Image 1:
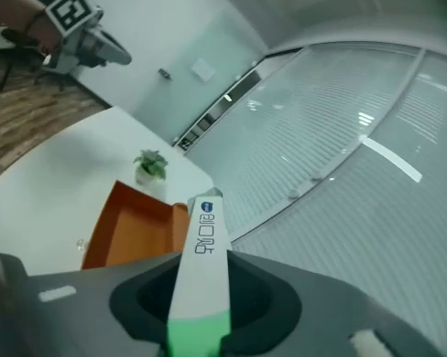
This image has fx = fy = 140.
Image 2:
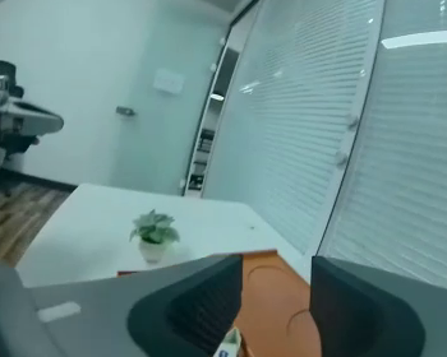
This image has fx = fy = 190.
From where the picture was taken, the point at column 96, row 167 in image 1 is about 24 centimeters away.
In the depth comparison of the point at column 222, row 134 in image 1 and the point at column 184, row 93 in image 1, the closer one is the point at column 222, row 134 in image 1.
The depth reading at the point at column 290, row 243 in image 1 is 37 centimeters.
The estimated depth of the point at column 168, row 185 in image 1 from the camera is 42 centimeters.
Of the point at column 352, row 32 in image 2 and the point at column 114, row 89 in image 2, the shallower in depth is the point at column 352, row 32 in image 2.
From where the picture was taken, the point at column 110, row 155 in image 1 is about 29 centimeters away.
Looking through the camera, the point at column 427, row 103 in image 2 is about 21 centimeters away.
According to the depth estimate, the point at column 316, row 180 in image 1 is 40 centimeters from the camera.
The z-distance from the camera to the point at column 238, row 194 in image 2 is 91 centimeters.
